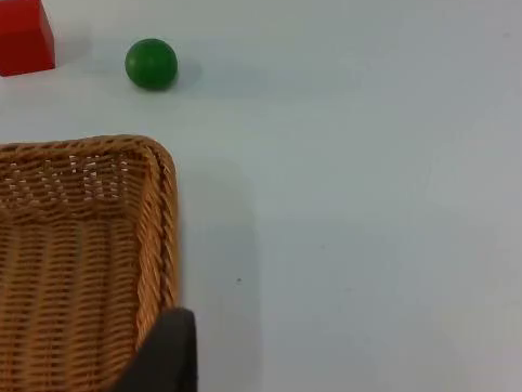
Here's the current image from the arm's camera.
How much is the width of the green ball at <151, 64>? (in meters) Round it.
0.04 m
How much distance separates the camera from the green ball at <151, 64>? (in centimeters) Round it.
55 cm
